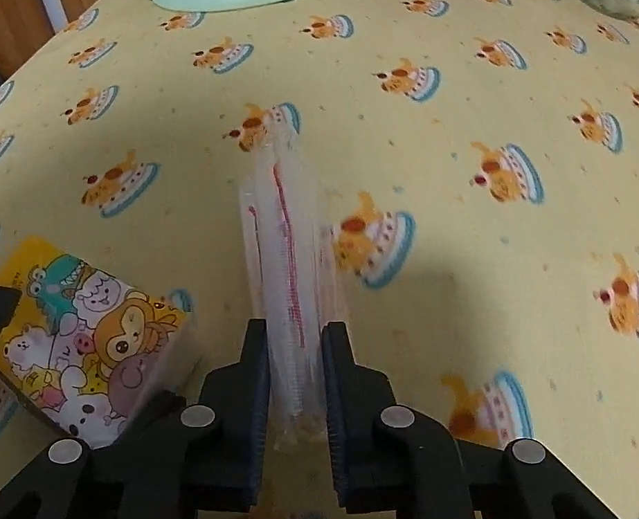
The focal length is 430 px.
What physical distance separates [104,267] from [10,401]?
6.9cm

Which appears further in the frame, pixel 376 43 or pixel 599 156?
pixel 376 43

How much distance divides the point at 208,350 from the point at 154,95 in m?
0.162

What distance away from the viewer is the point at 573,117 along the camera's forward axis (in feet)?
0.676

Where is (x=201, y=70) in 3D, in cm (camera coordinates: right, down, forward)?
(-7.1, -11.4, 23.5)

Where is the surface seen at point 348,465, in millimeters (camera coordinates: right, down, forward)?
(6, 38, 73)

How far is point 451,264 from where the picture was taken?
156mm

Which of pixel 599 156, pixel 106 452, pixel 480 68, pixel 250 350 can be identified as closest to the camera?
pixel 106 452

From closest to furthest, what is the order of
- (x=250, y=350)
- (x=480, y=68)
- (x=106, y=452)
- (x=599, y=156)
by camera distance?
(x=106, y=452) → (x=250, y=350) → (x=599, y=156) → (x=480, y=68)

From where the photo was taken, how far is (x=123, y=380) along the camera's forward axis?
0.107 m

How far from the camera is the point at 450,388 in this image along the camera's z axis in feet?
0.428

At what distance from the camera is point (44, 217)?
0.569ft

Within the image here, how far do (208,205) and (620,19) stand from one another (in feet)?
1.434

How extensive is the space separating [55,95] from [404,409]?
283 millimetres

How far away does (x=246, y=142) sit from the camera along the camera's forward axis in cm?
19.7

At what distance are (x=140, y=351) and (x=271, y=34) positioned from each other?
232mm

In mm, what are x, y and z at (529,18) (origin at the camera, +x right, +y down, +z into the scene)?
(177, -194, 280)

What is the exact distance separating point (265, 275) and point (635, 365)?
14.3 centimetres

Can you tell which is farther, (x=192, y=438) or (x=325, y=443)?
(x=325, y=443)

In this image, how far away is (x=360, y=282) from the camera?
0.503 ft

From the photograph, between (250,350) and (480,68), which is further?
(480,68)

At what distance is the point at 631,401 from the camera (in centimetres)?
12.0

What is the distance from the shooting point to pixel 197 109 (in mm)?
213
